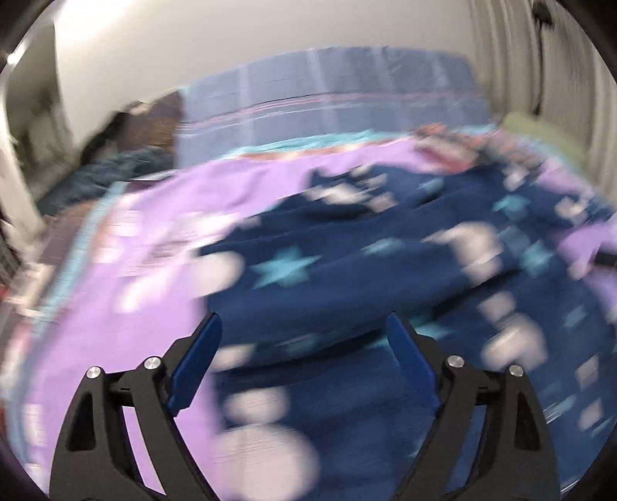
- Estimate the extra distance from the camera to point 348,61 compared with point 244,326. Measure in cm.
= 60
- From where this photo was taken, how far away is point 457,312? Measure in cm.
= 16
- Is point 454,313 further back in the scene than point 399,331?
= yes
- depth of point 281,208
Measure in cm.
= 30
